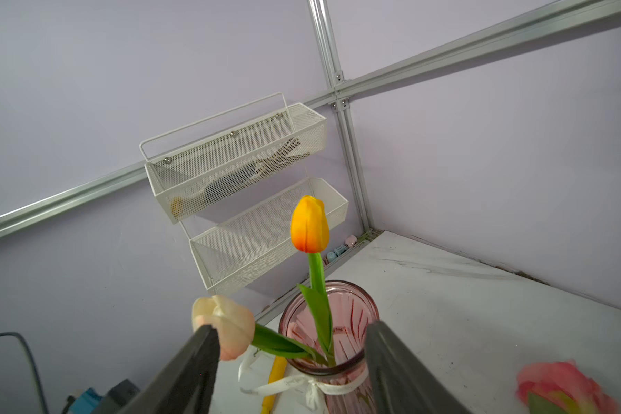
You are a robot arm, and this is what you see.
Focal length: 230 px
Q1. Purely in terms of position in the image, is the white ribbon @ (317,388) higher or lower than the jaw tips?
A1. Lower.

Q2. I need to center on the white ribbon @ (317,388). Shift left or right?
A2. Right.

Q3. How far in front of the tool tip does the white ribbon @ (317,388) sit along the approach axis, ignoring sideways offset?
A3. 63 mm.

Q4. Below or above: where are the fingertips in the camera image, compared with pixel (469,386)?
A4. Above.

